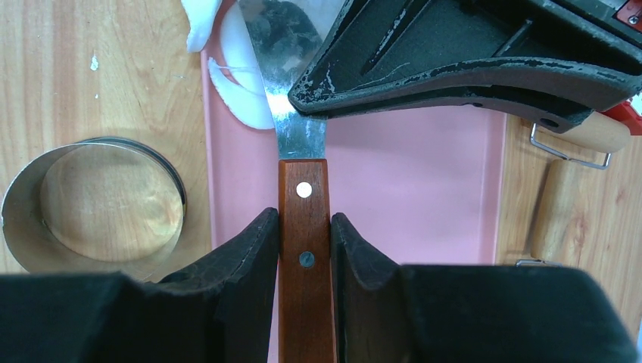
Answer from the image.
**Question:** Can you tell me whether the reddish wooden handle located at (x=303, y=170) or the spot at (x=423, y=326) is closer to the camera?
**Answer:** the spot at (x=423, y=326)

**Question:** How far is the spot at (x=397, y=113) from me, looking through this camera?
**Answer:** 22.7 centimeters

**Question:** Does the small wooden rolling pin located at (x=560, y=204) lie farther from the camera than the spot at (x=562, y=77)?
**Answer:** yep

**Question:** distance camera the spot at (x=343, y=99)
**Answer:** 13.9 centimeters

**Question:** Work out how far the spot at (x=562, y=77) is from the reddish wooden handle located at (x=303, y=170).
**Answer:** 9.8 centimeters

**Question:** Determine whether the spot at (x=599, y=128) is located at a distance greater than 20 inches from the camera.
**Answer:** nope

